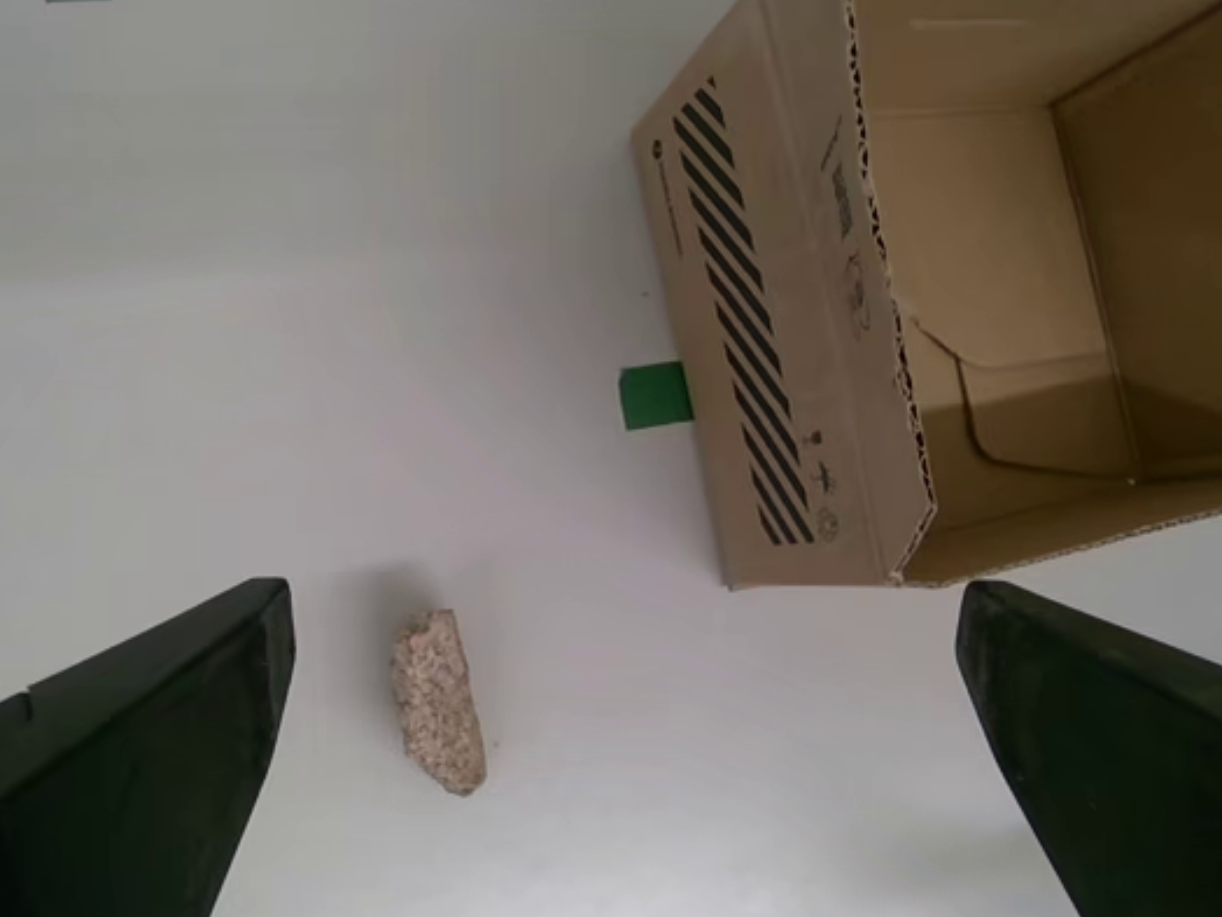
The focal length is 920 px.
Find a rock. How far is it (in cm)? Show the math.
Location: (430, 663)
Endpoints: (418, 616), (453, 792)
Apparent size = √((453 − 418)² + (792 − 616)²) = 179 px
Actual size ≈ 6.1 cm
Distance = focal length × actual size / apparent size = 920 × 6.1 / 179 = 31.4 cm
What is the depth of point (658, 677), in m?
0.358
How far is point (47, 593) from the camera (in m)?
0.300
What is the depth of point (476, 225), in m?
0.356
